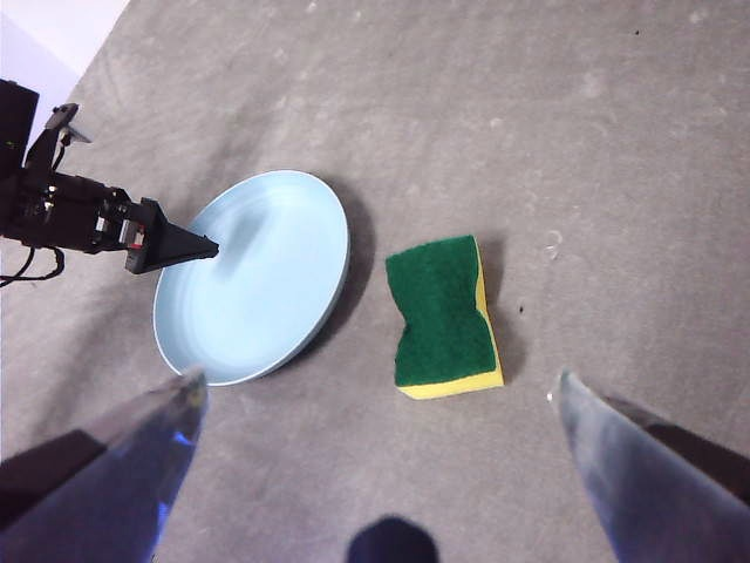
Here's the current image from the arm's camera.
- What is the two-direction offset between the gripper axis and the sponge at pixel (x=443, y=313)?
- Right 3.9 cm, down 7.3 cm.
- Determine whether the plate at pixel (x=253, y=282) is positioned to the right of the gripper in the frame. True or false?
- False.
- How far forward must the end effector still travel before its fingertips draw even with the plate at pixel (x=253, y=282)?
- 32.5 cm.
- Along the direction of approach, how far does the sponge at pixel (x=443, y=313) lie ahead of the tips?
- 19.9 cm.
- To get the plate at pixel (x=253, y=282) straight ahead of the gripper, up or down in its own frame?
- Down.
